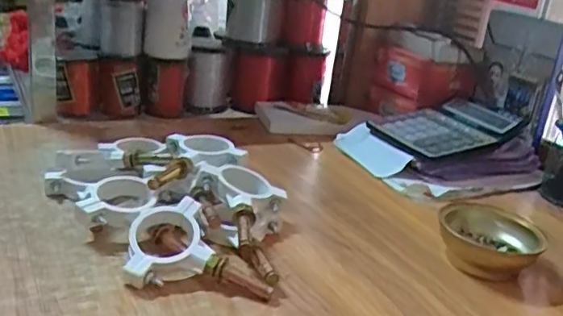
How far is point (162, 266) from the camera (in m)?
0.452
